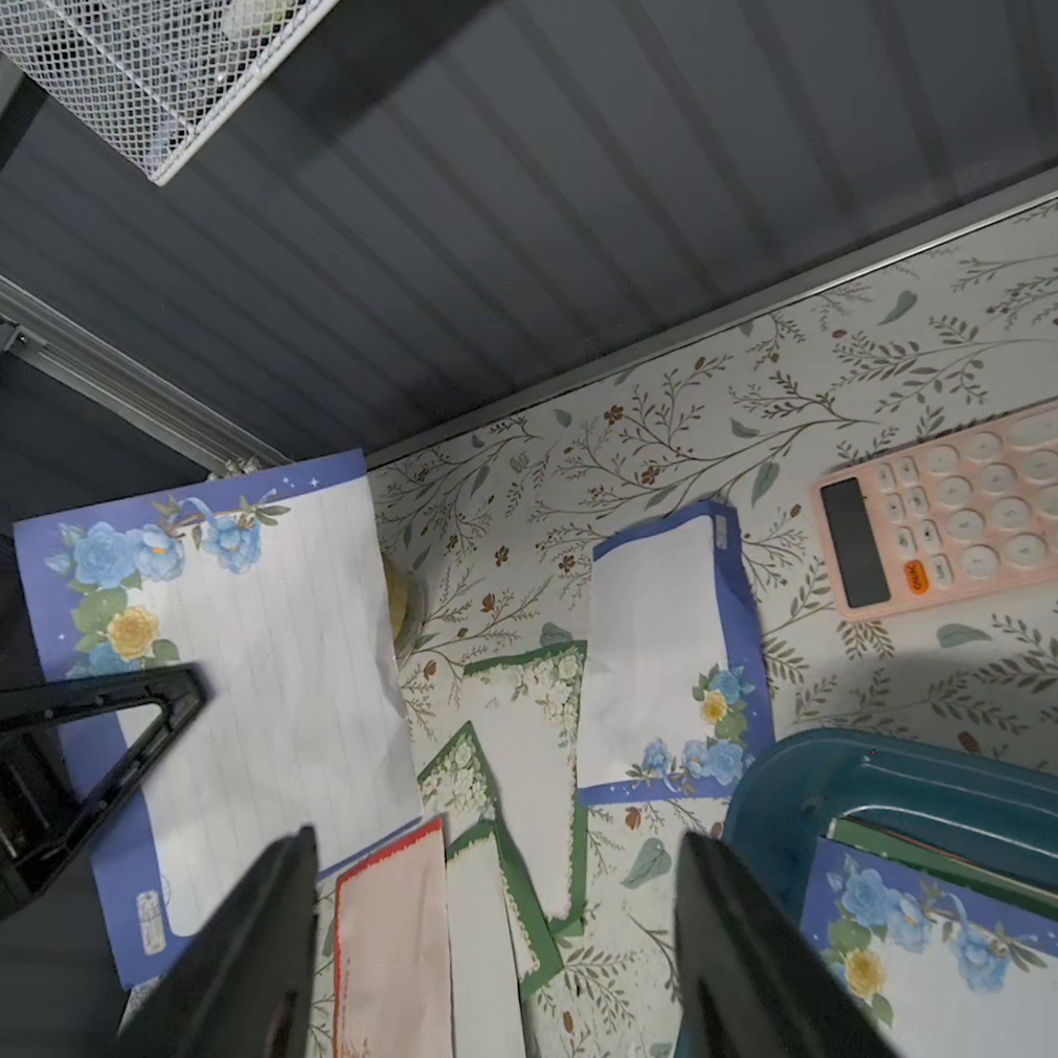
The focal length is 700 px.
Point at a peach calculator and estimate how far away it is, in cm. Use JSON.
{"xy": [1018, 501], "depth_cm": 34.6}
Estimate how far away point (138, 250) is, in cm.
65.6
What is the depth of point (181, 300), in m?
0.702
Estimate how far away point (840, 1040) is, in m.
0.063
